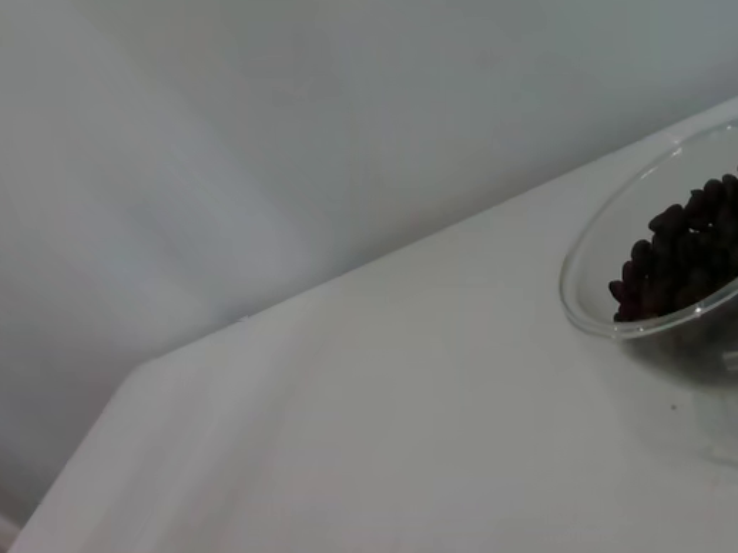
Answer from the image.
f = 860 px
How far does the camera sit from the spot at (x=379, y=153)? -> It's about 22.7 inches away.
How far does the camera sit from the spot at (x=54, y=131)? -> It's about 26.5 inches away.
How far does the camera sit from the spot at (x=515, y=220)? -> It's about 20.9 inches away.
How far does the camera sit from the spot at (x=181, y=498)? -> It's about 24.7 inches away.
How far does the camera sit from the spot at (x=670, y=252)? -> It's about 11.4 inches away.
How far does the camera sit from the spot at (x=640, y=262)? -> It's about 11.4 inches away.
